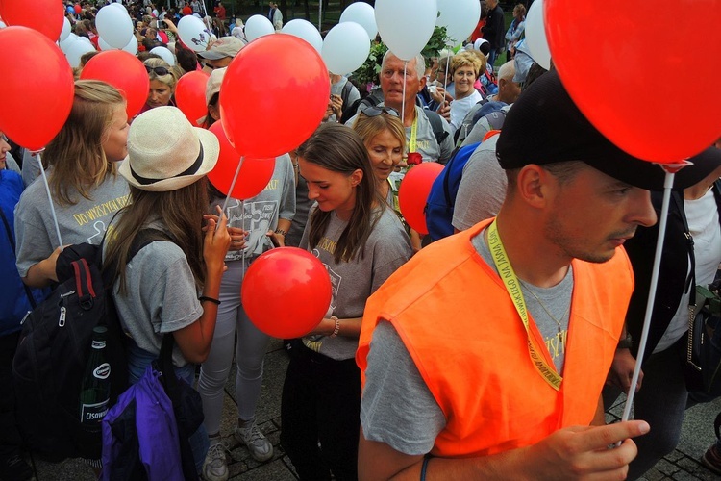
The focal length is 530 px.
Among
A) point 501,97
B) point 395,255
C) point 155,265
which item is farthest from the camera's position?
point 501,97

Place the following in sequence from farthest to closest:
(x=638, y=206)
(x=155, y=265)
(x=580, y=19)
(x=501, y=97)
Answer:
(x=501, y=97) → (x=155, y=265) → (x=638, y=206) → (x=580, y=19)

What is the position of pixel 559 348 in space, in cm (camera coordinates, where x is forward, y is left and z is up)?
(137, -51, -28)

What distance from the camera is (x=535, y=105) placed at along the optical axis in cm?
122

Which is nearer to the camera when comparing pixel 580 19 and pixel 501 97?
pixel 580 19

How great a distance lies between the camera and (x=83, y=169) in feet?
8.09

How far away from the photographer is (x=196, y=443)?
2273mm

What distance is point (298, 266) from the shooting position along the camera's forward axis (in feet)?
7.07

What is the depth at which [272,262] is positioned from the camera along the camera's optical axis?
2199 millimetres

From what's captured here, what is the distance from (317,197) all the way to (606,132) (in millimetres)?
1546

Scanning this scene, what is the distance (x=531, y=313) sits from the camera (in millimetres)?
1333

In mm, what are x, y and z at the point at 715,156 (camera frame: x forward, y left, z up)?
(1563, -1043, 247)

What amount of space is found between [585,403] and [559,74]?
86cm

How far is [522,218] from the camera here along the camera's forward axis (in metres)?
1.31

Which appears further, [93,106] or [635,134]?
[93,106]

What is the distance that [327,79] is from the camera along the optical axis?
233cm

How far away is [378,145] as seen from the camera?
10.2 feet

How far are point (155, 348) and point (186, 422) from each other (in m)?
0.32

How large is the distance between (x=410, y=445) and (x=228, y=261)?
79.4 inches

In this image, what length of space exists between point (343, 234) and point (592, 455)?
1525 millimetres

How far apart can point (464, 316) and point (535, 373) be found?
228mm

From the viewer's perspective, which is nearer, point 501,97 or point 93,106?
point 93,106

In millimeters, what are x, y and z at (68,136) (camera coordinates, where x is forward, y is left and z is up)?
(2475, 1356, 485)
